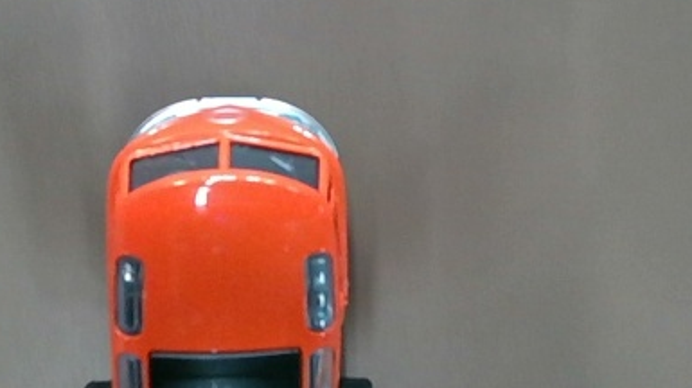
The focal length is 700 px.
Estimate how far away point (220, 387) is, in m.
0.129
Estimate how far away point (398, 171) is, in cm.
16.8
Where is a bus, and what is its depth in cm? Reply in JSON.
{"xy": [225, 185], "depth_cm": 12.6}
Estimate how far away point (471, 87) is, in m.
0.167
